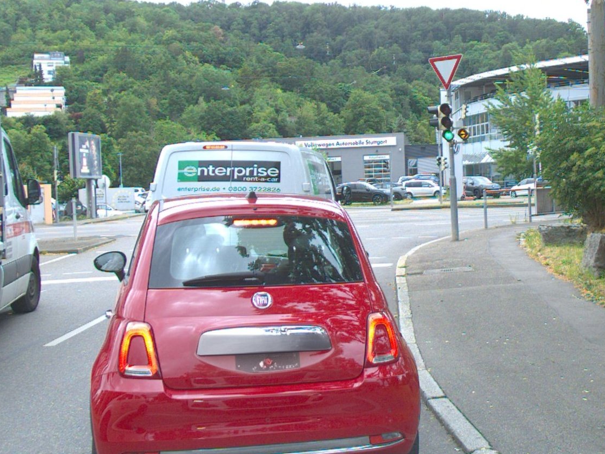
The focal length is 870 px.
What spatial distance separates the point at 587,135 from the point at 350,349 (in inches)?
597

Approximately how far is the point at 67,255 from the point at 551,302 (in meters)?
13.0

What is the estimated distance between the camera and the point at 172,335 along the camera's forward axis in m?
4.11

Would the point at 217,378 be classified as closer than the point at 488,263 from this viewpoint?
Yes

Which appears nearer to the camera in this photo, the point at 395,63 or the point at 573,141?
the point at 573,141

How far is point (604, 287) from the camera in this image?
10.2 meters

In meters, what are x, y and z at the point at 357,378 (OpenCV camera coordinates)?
(0.26, 0.67, 4.09)

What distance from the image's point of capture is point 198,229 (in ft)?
16.0

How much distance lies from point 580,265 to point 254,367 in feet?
30.4

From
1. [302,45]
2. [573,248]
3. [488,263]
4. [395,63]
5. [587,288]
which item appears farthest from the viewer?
[302,45]

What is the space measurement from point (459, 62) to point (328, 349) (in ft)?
53.1

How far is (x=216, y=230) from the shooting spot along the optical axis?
4327 mm

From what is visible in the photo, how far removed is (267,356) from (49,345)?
549cm

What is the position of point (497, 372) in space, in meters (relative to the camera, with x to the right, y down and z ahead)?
(1.52, 1.08, 6.72)

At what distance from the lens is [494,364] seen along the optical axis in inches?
278

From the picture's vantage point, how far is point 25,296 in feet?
35.6

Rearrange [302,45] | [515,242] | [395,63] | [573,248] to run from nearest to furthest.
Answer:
[573,248], [515,242], [395,63], [302,45]

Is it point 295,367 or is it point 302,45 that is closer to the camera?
point 295,367

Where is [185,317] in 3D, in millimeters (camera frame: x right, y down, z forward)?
(-540, 400, 4138)

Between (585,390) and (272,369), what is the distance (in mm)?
2969

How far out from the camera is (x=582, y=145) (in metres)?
17.7

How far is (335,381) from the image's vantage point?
404 cm

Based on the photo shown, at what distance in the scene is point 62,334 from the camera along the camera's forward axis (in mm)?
9679
